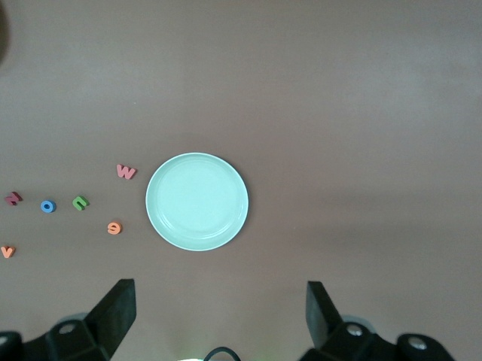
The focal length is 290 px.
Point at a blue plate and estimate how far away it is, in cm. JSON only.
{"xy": [196, 195], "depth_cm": 58.4}
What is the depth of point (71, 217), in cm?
60.0
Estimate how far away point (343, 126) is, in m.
0.560
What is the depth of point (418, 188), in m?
0.583
